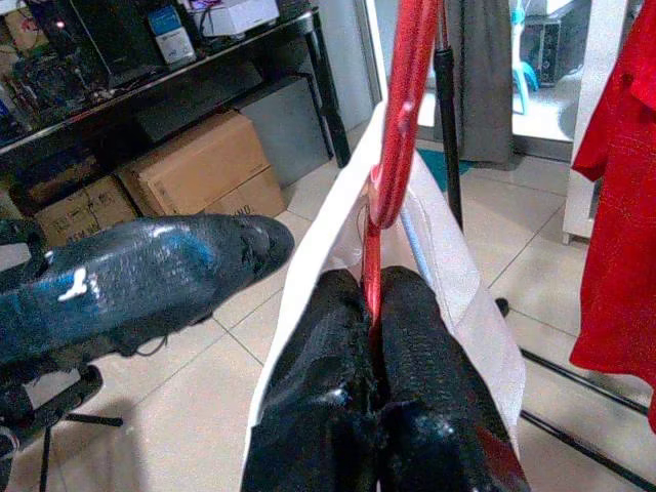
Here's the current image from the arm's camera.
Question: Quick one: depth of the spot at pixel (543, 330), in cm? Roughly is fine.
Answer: Around 97 cm

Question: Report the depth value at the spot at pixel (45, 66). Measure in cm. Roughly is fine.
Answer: Around 128 cm

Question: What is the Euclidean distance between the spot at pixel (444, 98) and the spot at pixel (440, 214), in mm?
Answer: Around 588 mm

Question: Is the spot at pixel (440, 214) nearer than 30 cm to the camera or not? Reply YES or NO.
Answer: YES

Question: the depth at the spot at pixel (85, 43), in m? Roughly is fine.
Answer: Around 1.13 m

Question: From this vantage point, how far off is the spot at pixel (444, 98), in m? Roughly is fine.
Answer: Around 0.65 m

